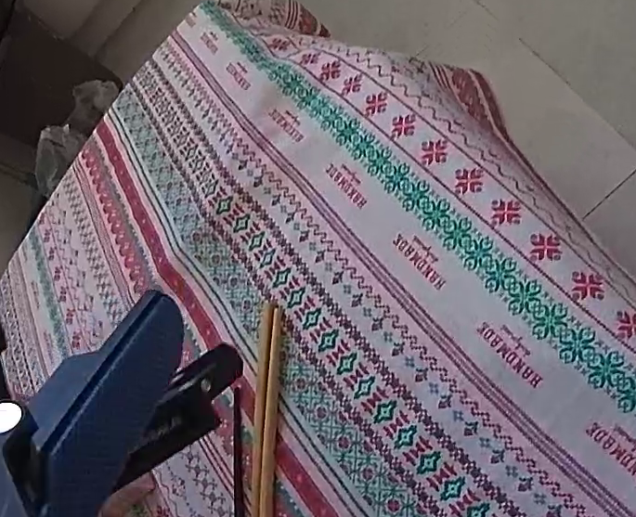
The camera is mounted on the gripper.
Measured from the camera, the spot at [250, 221] is 37.8 centimeters away.
Between the spot at [18, 67] and the spot at [188, 88], the one that comes first in depth is the spot at [188, 88].
The segment joining the spot at [315, 70] and the spot at [344, 270] has a length of 15.0 centimeters.
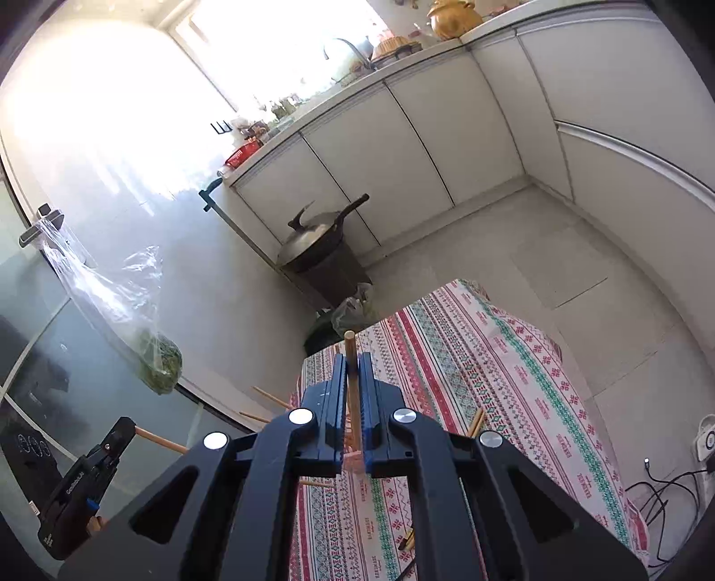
Measured from the camera, the patterned tablecloth at [492, 380] is 39.1 centimeters away.
Between the spot at [397, 225] and the spot at [507, 419], the one that comes first in depth is the spot at [507, 419].
The segment joining the spot at [370, 97] and the patterned tablecloth at [492, 380] has a length of 104.2 centimeters.
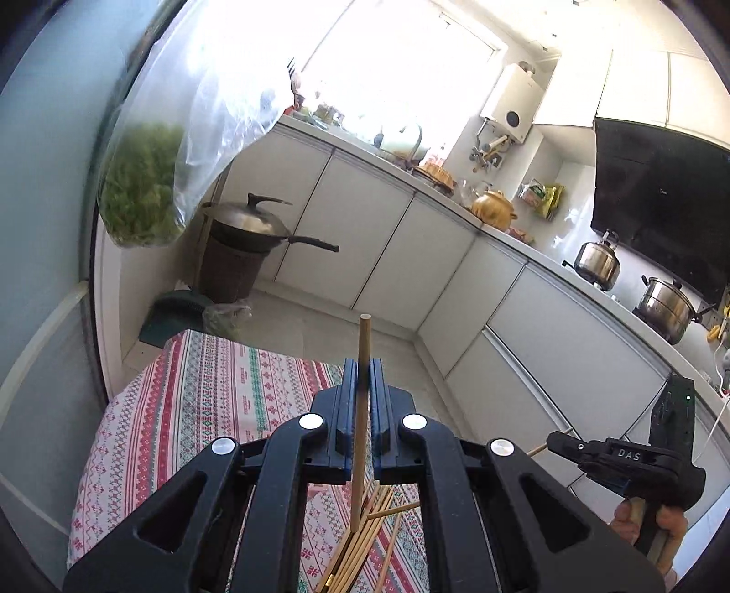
Measured from the camera, the spot at [450, 372] is 119.8 centimeters away.
Between the dark stand at [241, 246] and the spot at [439, 333], the one that comes first in depth is the dark stand at [241, 246].
The segment joining the dark stand at [241, 246] and the spot at [450, 372] has a length of 99.8 centimeters.
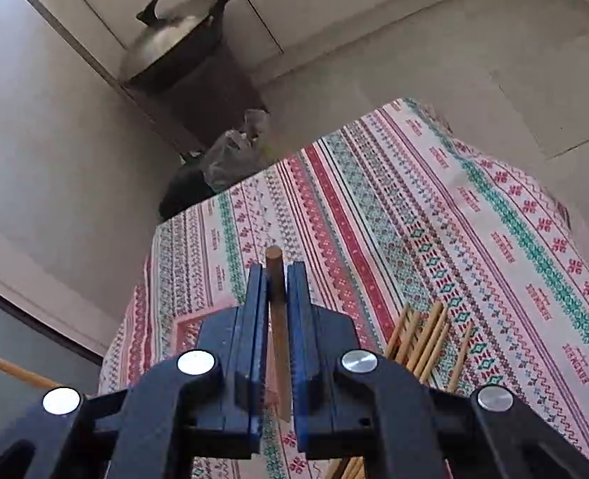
Measured from the camera, the patterned tablecloth at [496, 256] is 39.4 centimeters away.
Between the spot at [218, 218] and the spot at [212, 184], the one that comes first in depth is the spot at [218, 218].
The segment joining the patterned tablecloth at [496, 256] and the spot at [75, 196] has a length of 78.8 centimeters.
